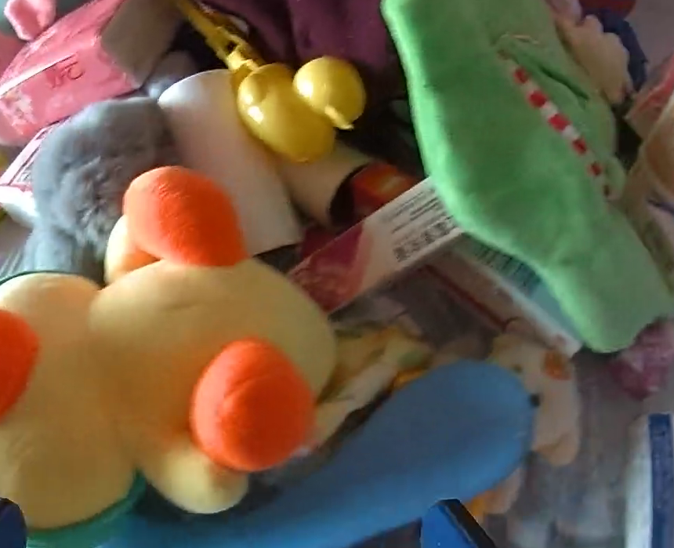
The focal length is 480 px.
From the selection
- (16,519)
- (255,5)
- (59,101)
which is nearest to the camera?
(16,519)

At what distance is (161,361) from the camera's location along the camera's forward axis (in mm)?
140

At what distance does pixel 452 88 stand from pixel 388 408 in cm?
11.8

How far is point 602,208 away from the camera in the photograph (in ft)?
0.563

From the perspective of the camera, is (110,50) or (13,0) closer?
(110,50)

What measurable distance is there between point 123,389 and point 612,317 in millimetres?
180

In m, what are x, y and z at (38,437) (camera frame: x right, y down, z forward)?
(-0.090, 0.048, 0.120)

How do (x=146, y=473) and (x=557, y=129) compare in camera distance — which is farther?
(x=557, y=129)

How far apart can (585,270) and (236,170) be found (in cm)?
15.4

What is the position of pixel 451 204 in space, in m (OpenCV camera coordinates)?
(0.039, -0.024, 0.158)

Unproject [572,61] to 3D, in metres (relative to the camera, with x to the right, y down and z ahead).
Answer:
(0.152, -0.135, 0.255)

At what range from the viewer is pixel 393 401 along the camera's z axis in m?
0.174

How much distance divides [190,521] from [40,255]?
13.8 centimetres

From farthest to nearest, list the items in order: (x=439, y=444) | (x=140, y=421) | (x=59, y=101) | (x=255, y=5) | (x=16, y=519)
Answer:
(x=59, y=101) > (x=255, y=5) > (x=439, y=444) > (x=140, y=421) > (x=16, y=519)

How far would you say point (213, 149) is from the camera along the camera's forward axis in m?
0.216

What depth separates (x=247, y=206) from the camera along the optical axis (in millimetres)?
219

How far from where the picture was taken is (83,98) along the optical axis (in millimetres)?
251

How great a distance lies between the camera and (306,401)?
133 mm

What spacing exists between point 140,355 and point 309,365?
0.059 meters

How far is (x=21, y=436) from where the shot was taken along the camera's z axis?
11.8cm

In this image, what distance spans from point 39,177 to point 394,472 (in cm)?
19.3

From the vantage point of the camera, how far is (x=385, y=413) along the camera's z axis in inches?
6.78
